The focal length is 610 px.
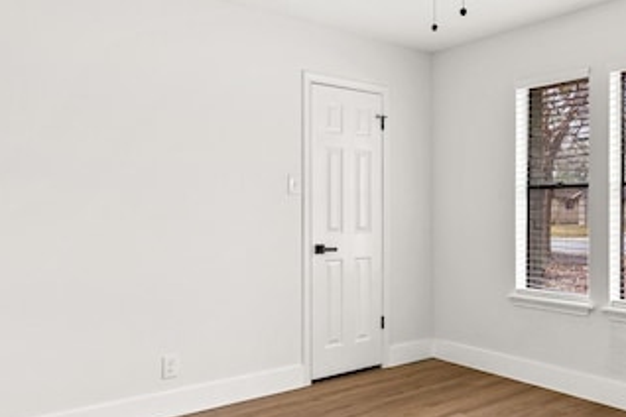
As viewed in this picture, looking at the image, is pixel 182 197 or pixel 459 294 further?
pixel 459 294

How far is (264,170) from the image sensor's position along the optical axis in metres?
4.32

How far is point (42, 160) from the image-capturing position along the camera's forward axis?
141 inches

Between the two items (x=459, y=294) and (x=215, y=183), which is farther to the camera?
(x=459, y=294)

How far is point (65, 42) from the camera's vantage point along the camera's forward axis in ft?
12.0

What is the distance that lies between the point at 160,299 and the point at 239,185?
881mm

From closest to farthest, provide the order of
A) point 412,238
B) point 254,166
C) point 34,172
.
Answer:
1. point 34,172
2. point 254,166
3. point 412,238

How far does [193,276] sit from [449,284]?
7.03 feet

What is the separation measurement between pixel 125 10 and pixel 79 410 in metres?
2.30

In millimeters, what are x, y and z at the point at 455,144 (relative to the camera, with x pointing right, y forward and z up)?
(1199, 4959, 533)

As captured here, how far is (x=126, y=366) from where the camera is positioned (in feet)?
12.5

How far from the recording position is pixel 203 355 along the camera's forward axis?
4.08 metres

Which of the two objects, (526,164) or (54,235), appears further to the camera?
(526,164)

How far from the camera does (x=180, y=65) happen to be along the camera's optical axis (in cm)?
400

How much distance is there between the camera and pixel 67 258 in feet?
12.0

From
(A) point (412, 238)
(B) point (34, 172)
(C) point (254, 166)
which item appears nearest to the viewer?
(B) point (34, 172)

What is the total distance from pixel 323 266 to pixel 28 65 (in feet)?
7.31

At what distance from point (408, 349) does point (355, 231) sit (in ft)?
3.73

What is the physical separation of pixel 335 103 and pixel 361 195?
0.74 metres

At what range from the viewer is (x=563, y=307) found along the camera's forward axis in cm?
402

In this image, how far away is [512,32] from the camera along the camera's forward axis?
4.43 meters

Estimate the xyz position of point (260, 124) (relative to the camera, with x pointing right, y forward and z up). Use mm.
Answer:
(-329, 4305, 571)

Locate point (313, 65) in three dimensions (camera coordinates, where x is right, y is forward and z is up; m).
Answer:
(0.03, 4.55, 1.04)
